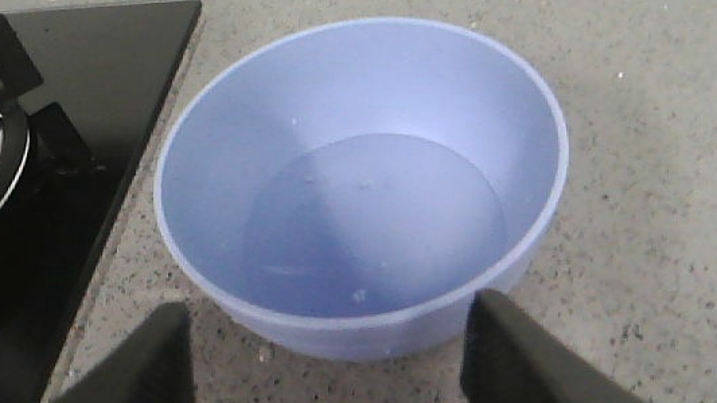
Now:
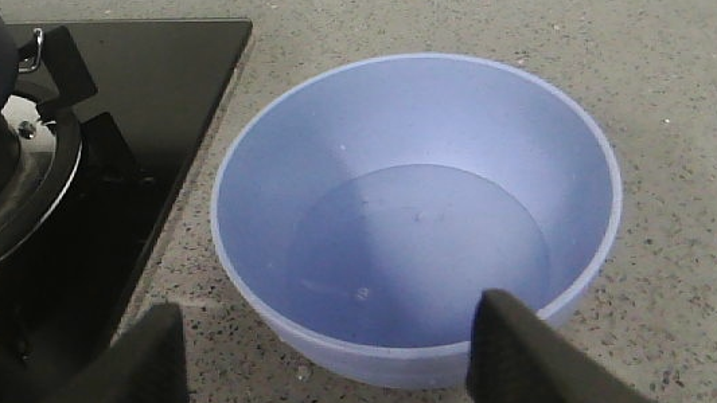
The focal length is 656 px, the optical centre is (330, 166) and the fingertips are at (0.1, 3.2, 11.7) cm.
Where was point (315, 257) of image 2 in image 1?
[271, 235]
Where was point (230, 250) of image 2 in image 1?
[178, 234]
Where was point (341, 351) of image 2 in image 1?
[300, 328]
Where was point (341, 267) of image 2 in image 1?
[297, 244]
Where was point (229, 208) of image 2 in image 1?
[176, 192]
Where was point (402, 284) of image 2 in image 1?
[361, 255]
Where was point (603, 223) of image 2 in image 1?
[550, 180]
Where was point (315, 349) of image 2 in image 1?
[273, 329]
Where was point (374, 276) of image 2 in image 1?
[332, 249]
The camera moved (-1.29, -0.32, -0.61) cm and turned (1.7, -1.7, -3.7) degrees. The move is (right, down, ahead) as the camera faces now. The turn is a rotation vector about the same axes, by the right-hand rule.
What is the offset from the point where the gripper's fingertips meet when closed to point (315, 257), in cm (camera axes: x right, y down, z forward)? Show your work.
Match in image 1: (271, 235)
Lens distortion: small
With the camera's turn undone = (271, 235) rotated by (-1.7, 1.7, 3.7) degrees = (285, 251)
Disparity in x = 285 - 315 = -30 px
Pixels from centre = 285 - 330 = -45 px
Depth = (focal length · move right - pixels from centre · move ahead) / disparity = (656 · (-1.29) - (-45) · (-0.61)) / (-30) = (-846.24 - 27.45) / (-30) = -873.69 / (-30) = 29.1 cm
Right of the camera = (x - centre x) · depth / focal length = (315 - 330) · 29.1 / 656 = -0.7 cm
Down from the camera = (y - centre y) · depth / focal length = (257 - 166) · 29.1 / 656 = 4.0 cm
Offset = (right, down, depth) - fingertips = (-0.7, 4.0, 29.1) - (0.1, 3.2, 11.7) = (-0.8, 0.8, 17.4) cm
Between the fingers? no
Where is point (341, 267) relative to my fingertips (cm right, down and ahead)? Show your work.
Match in image 1: (297, 244)
Lens distortion: small
With the camera's turn undone = (297, 244) rotated by (-1.7, 1.7, 3.7) degrees = (311, 262)
Disparity in x = 311 - 341 = -30 px
Pixels from centre = 311 - 330 = -19 px
Depth = (focal length · move right - pixels from centre · move ahead) / disparity = (656 · (-1.29) - (-19) · (-0.61)) / (-30) = (-846.24 - 11.59) / (-30) = -857.83 / (-30) = 28.6 cm
Right of the camera = (x - centre x) · depth / focal length = (341 - 330) · 28.6 / 656 = 0.5 cm
Down from the camera = (y - centre y) · depth / focal length = (267 - 166) · 28.6 / 656 = 4.4 cm
Offset = (right, down, depth) - fingertips = (0.5, 4.4, 28.6) - (0.1, 3.2, 11.7) = (0.4, 1.2, 16.9) cm
Between the fingers? no
